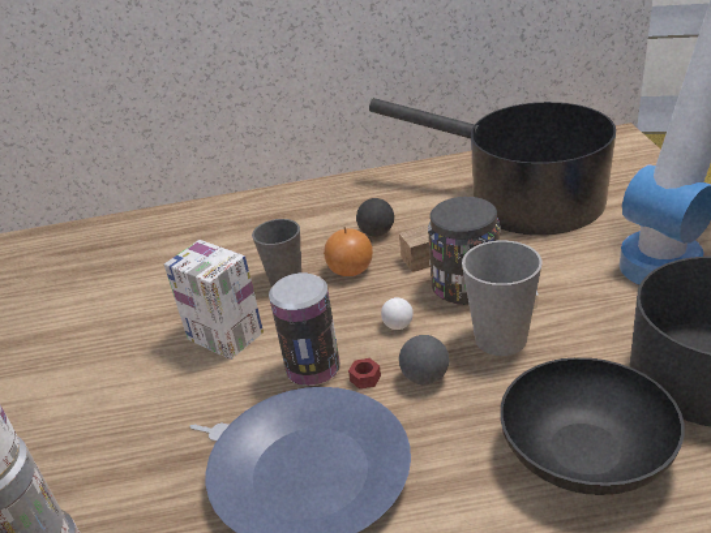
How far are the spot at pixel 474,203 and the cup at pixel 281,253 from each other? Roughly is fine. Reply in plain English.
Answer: ~26 centimetres
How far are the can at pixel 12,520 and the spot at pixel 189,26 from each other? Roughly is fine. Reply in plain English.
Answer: ~79 centimetres
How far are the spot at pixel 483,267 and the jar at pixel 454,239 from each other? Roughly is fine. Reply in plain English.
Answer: ~5 centimetres
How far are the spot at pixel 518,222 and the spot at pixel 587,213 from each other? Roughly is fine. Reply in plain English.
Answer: ~10 centimetres
